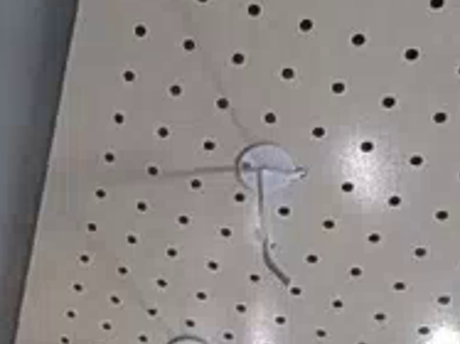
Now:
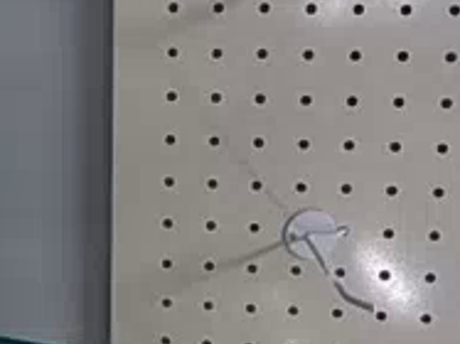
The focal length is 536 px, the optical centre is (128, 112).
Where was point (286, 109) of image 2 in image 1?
[281, 28]
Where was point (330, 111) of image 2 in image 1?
[330, 42]
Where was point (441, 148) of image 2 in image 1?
[440, 115]
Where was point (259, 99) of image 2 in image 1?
[253, 10]
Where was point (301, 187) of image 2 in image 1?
[270, 118]
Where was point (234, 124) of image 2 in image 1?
[217, 32]
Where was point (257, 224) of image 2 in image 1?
[212, 143]
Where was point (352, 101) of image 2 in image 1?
[359, 39]
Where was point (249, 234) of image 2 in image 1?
[202, 151]
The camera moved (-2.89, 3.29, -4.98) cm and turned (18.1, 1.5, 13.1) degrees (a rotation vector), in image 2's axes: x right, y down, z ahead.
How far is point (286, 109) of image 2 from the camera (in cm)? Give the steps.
Same point in image 1: (281, 28)
Lens distortion: small
Corrected for the turn = (281, 28) rotated by (-18.1, -1.5, -13.1) degrees = (261, 167)
Disparity in y = 167 - 109 = 58 px
Pixels from centre = 167 - 112 = 55 px
Depth = (focal length * move down - pixels from centre * move ahead) / disparity = (536 * 3.29 - 55 * (-4.98)) / 58 = (1763.44 - (-273.9)) / 58 = 2037.34 / 58 = 35.1 cm
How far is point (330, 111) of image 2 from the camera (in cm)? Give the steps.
Same point in image 1: (330, 42)
Lens distortion: small
Corrected for the turn = (330, 42) rotated by (-18.1, -1.5, -13.1) degrees = (312, 169)
Disparity in y = 169 - 111 = 58 px
Pixels from centre = 169 - 112 = 57 px
Depth = (focal length * move down - pixels from centre * move ahead) / disparity = (536 * 3.29 - 57 * (-4.98)) / 58 = (1763.44 - (-283.86)) / 58 = 2047.3 / 58 = 35.3 cm
